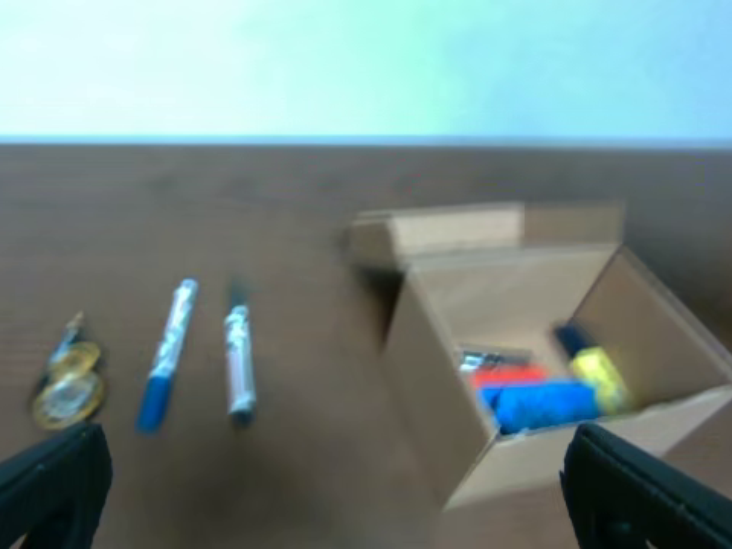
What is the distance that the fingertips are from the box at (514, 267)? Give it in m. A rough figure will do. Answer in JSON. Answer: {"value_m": 0.33}
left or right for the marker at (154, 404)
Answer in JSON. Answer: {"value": "left"}
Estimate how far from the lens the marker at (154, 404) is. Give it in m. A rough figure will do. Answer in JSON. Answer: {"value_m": 0.35}
